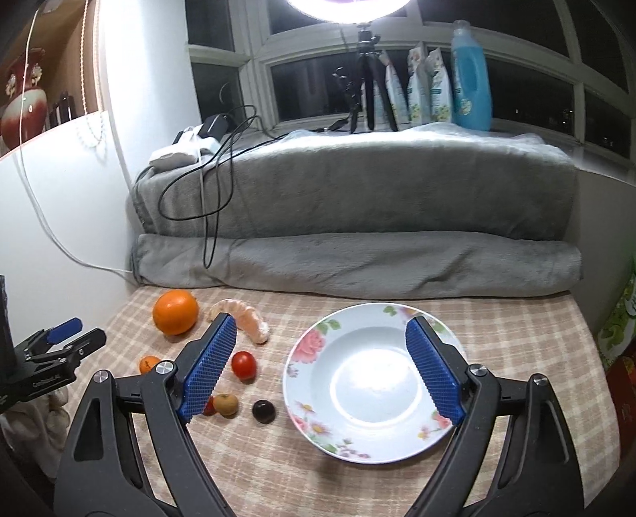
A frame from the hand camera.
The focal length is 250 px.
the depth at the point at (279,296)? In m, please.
0.371 meters from the camera.
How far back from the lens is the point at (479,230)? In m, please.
Maybe 0.298 meters.
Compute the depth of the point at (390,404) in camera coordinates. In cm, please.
Close to 20.3 centimeters.
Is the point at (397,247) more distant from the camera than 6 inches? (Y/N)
Y
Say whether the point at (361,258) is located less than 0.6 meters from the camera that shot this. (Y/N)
Y
